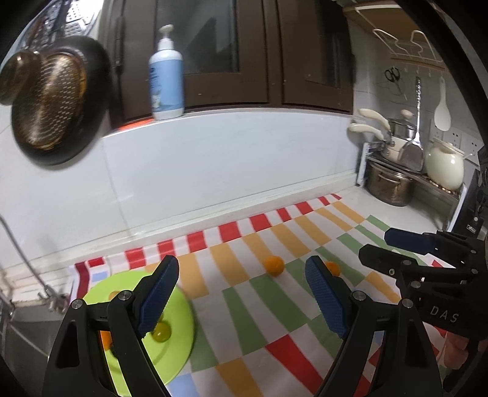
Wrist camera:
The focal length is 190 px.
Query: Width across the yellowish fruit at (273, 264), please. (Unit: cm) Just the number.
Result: 3.3
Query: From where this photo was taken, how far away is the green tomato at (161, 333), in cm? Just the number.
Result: 18.5
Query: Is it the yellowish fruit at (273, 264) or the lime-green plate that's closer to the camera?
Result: lime-green plate
